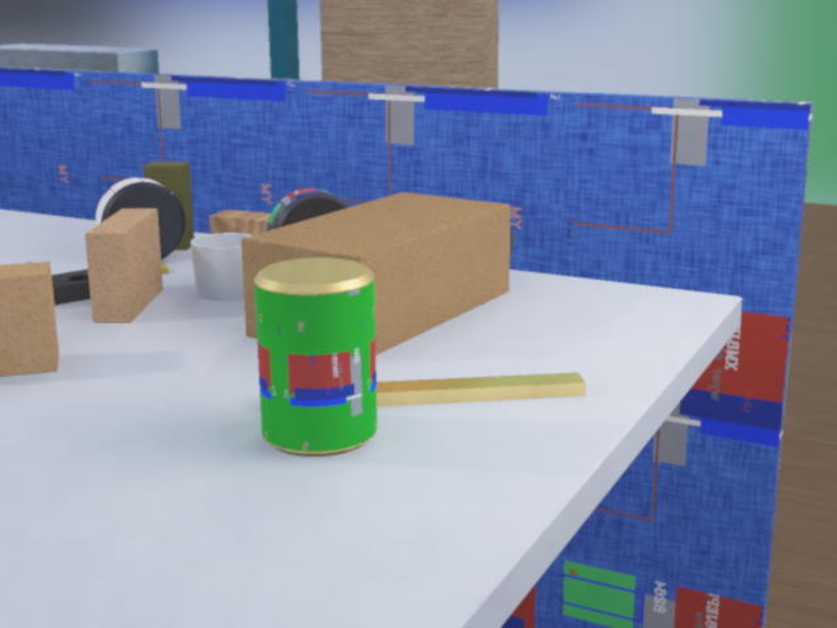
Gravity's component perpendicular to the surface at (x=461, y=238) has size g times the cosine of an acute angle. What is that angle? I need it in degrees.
90
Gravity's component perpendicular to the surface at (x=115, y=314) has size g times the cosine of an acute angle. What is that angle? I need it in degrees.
90
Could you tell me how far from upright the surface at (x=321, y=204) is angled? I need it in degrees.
1
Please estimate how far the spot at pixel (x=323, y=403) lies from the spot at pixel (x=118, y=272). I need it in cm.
34
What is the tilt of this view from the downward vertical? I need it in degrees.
73
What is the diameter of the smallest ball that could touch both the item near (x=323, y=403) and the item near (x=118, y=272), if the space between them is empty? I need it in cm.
27
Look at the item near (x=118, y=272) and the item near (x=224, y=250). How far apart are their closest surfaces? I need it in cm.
3
